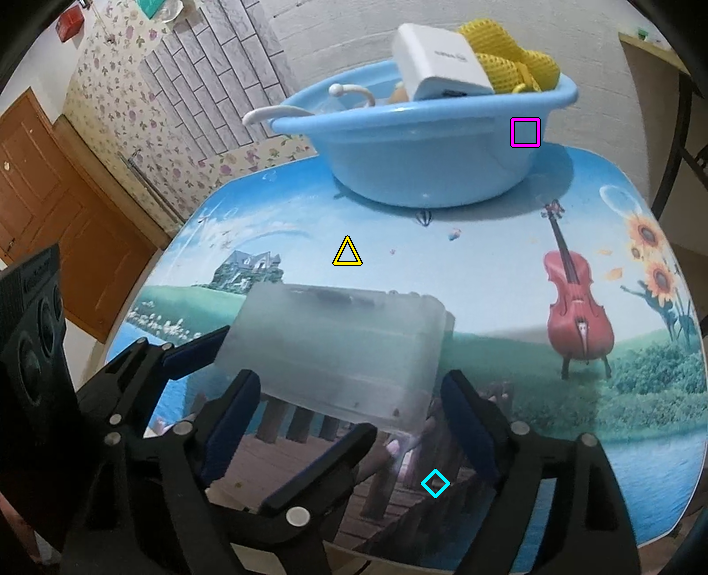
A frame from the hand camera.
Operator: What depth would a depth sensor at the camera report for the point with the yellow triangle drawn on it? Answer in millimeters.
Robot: Estimated at 195 mm.
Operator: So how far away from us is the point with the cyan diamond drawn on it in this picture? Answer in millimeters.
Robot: Depth: 95 mm.
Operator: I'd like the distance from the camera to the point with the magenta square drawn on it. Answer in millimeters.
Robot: Close to 115 mm.
